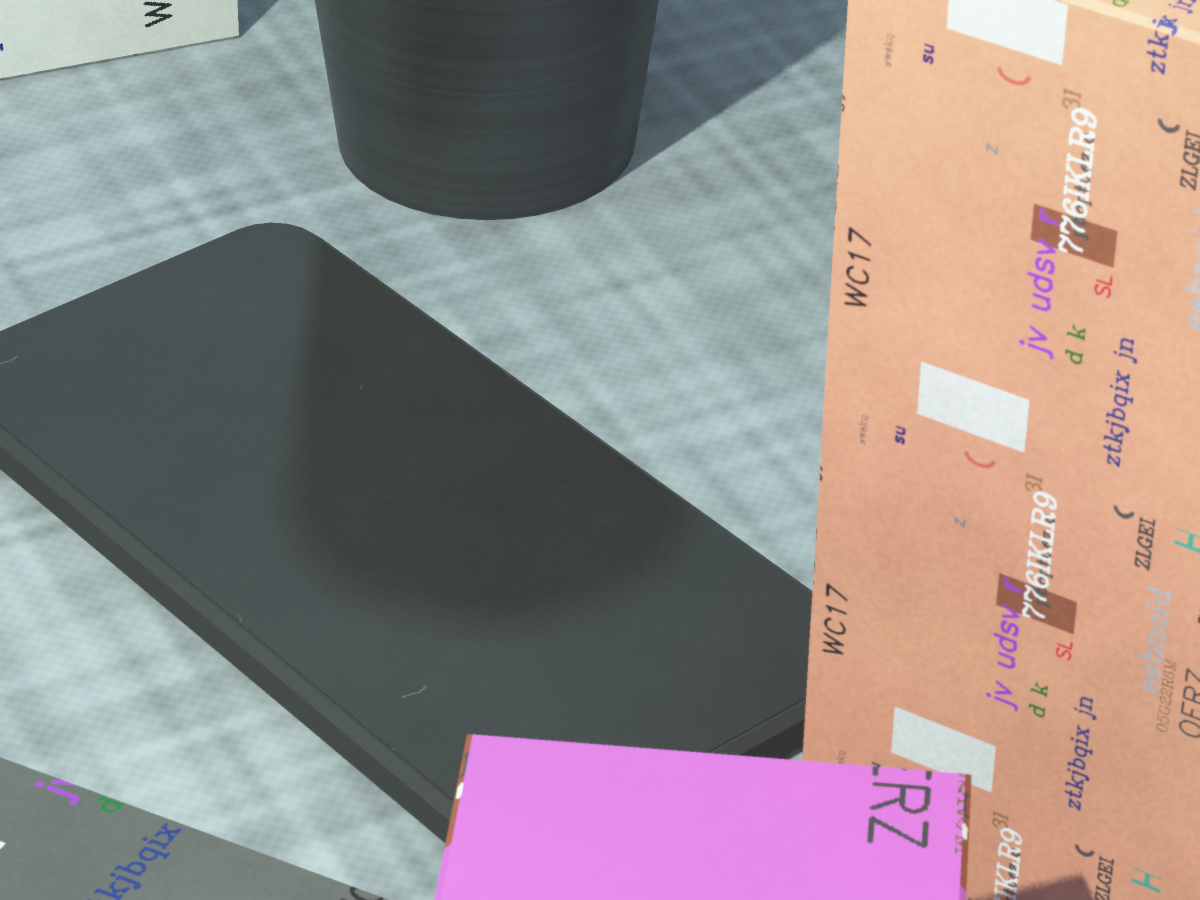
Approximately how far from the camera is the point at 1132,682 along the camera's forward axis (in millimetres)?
490

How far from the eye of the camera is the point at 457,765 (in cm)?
59.2

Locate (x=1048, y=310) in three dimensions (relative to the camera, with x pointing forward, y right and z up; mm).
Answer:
(467, 51, 16)

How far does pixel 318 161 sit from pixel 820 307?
0.10 meters

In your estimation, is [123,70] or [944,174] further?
[123,70]

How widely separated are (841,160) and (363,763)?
161 millimetres

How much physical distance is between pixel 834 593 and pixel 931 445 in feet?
0.10

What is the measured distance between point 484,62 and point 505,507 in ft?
0.30

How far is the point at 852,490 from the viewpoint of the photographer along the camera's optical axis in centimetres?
49.8

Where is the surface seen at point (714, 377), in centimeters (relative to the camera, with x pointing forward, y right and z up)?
(68.4, 1.9, 1.2)

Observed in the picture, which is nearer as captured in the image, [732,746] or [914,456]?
[914,456]

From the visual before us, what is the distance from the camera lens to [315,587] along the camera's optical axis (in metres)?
0.62

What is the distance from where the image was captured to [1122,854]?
1.657 feet

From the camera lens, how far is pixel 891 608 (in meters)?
0.51

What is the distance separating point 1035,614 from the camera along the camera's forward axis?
492 mm

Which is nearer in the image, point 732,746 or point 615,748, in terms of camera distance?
point 615,748

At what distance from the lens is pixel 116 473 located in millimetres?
647

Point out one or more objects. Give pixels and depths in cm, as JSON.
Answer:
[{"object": "phone", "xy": [391, 521], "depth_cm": 63.8}]
